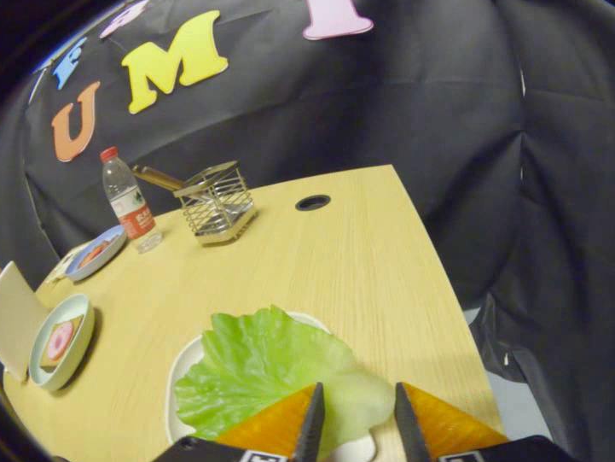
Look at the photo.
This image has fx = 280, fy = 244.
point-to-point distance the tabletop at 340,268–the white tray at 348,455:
197 mm
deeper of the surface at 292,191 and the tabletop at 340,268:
the surface at 292,191
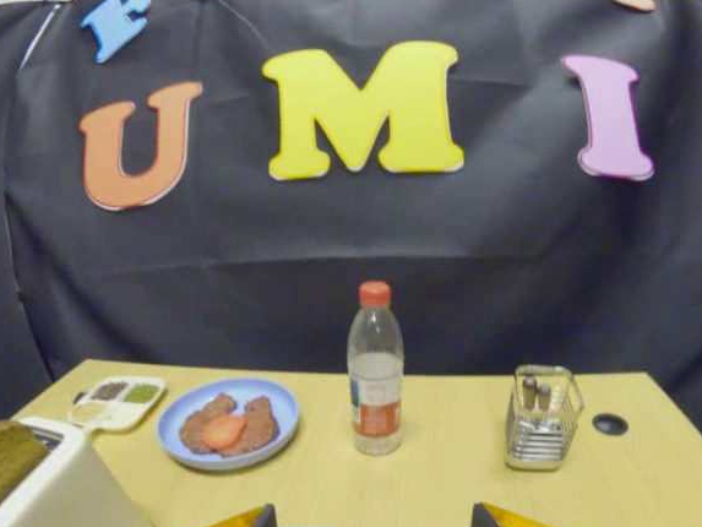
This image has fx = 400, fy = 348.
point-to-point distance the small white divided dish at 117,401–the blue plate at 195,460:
273 mm
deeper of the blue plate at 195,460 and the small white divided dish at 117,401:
the small white divided dish
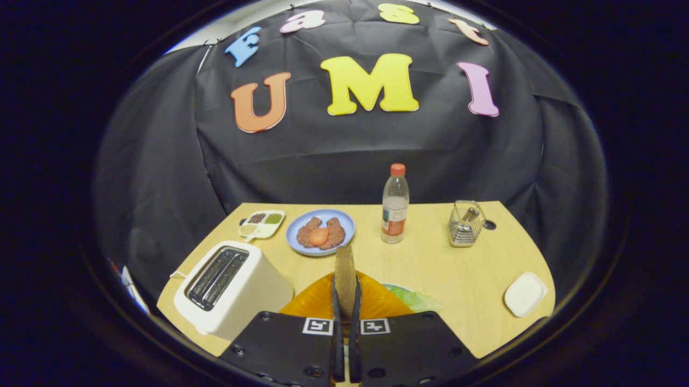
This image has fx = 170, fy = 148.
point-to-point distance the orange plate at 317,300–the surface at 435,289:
340 mm
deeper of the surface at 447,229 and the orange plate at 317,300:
the surface at 447,229
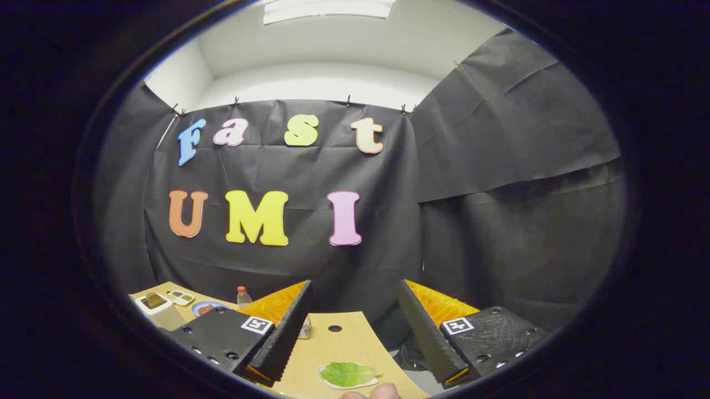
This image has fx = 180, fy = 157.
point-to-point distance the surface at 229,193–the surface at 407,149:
1088 mm
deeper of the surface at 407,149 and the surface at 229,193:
the surface at 407,149
